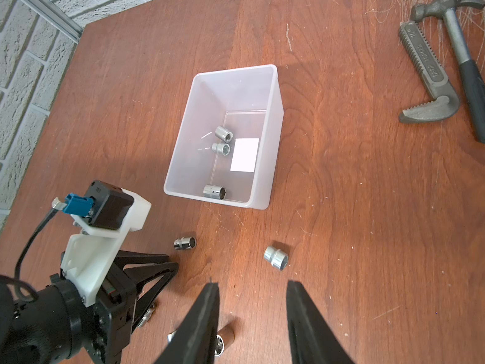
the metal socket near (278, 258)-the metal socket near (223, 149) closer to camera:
The metal socket near (278, 258)
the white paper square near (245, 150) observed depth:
289mm
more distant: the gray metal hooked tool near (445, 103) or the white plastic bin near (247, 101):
The white plastic bin
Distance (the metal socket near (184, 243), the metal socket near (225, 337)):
112mm
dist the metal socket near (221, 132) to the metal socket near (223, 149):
22mm
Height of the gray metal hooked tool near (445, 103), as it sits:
16mm
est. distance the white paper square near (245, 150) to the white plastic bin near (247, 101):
62mm
